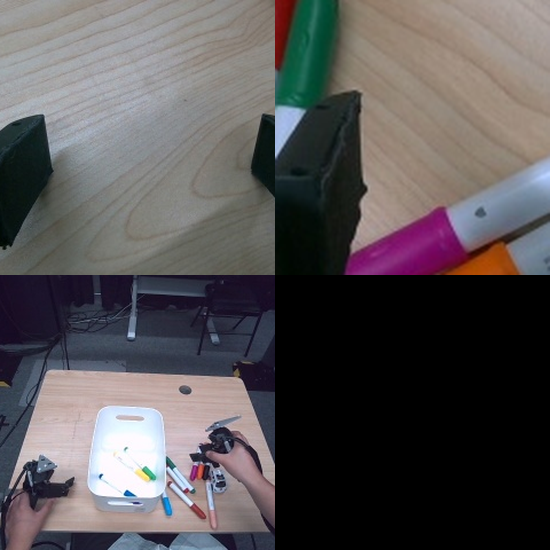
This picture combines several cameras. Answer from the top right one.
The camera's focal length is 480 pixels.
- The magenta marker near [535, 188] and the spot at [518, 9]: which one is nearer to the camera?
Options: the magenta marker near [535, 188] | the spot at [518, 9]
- the magenta marker near [535, 188]
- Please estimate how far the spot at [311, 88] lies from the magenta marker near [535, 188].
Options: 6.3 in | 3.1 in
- 3.1 in
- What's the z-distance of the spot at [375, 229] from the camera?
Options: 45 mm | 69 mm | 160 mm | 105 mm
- 160 mm
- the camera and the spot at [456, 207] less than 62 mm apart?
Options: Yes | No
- No
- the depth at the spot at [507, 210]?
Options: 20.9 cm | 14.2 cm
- 14.2 cm
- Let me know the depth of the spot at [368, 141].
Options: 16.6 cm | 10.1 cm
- 16.6 cm
